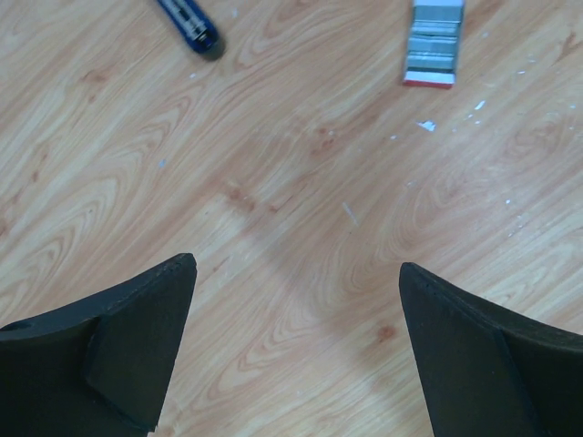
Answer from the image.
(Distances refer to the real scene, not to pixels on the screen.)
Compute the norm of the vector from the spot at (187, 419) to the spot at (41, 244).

22.2cm

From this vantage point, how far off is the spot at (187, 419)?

33.1cm

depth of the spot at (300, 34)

29.8cm

